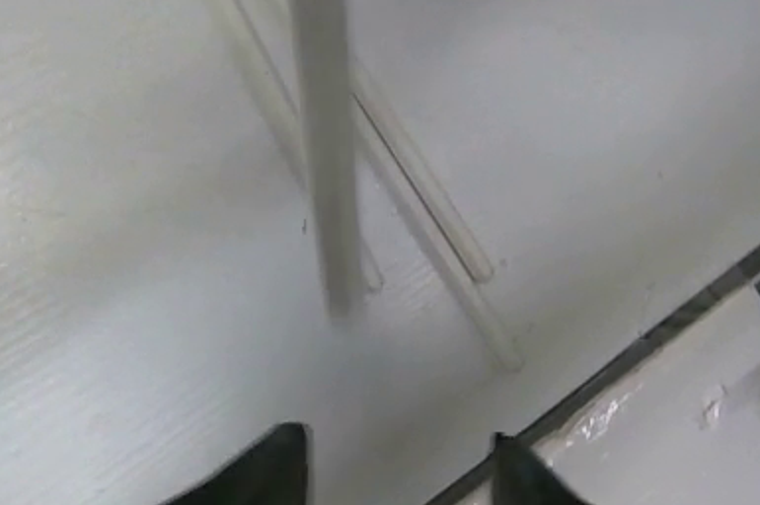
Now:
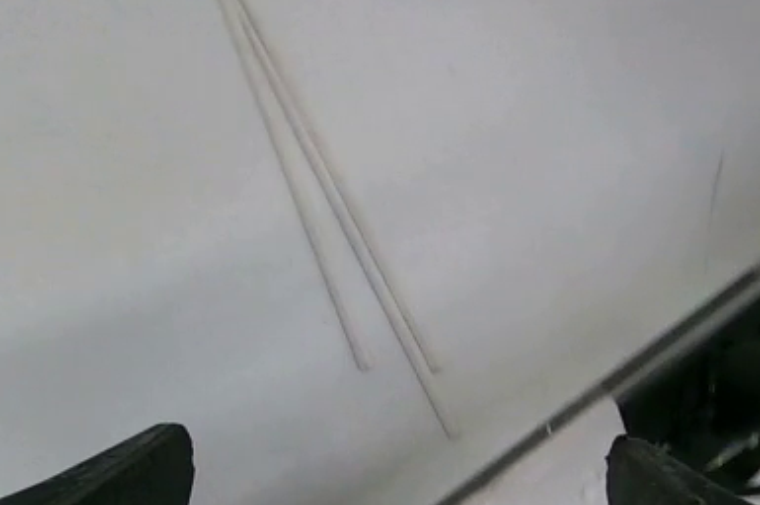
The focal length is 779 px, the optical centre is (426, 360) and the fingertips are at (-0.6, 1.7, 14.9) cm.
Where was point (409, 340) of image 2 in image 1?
[437, 239]
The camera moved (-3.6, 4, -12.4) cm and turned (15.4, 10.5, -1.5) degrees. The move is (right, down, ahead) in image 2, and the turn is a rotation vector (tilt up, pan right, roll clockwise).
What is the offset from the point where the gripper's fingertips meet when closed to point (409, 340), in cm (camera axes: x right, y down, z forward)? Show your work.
In image 1: (437, 239)
Lens distortion: small
Corrected for the turn = (437, 239) rotated by (-15.4, -10.5, 1.5) degrees = (293, 449)
Disparity in x = 293 - 409 = -116 px
Pixels from centre = 293 - 426 = -133 px
Depth = (focal length * move right - pixels from centre * move ahead) / disparity = (779 * (-3.6) - (-133) * (-12.4)) / (-116) = (-2804.4 - 1649.2) / (-116) = -4453.6 / (-116) = 38.4 cm
Right of the camera = (x - centre x) * depth / focal length = (409 - 426) * 38.4 / 779 = -0.8 cm
Down from the camera = (y - centre y) * depth / focal length = (340 - 360) * 38.4 / 779 = -1.0 cm
Offset = (right, down, depth) - fingertips = (-0.8, -1.0, 38.4) - (-0.6, 1.7, 14.9) = (-0.2, -2.7, 23.5) cm
Between the fingers? no
